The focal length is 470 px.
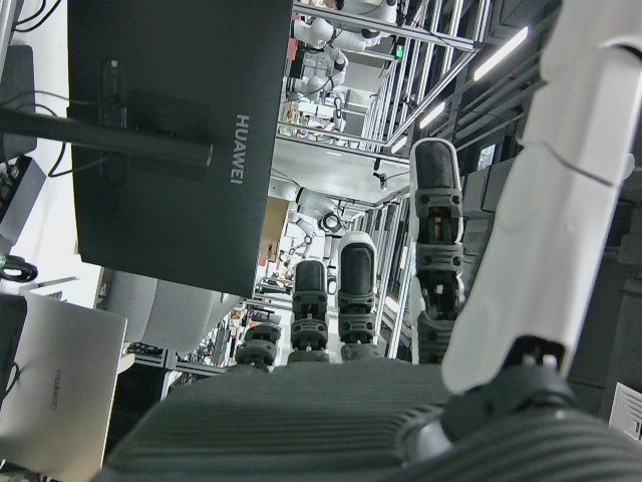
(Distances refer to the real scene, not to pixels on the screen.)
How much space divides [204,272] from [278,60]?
369 mm

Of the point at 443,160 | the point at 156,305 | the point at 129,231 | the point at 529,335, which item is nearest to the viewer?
the point at 529,335

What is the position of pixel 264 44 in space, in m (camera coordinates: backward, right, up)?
(-0.650, -0.081, 0.279)

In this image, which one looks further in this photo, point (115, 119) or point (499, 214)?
point (115, 119)

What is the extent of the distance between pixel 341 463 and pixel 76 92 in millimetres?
777

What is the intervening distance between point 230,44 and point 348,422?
2.182 feet

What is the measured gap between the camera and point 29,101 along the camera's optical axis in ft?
2.274

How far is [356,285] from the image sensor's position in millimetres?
215

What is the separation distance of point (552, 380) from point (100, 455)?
0.939 meters

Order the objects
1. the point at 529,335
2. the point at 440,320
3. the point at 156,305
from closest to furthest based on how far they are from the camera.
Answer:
the point at 529,335 < the point at 440,320 < the point at 156,305

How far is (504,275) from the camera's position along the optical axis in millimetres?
79

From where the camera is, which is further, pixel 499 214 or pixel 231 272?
pixel 231 272

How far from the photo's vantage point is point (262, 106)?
68.3cm

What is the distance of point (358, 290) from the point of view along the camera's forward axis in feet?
0.703

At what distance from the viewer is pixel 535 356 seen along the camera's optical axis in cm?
7.4

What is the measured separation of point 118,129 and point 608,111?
658 mm

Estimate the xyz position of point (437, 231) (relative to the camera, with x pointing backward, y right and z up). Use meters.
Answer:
(-0.173, 0.043, 0.005)

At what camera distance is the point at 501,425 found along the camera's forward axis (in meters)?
0.063

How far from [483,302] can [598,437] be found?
1.05 inches

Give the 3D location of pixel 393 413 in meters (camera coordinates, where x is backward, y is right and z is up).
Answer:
(-0.080, 0.012, -0.029)

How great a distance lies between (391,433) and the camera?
0.246 ft

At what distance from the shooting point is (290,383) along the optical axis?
90 mm
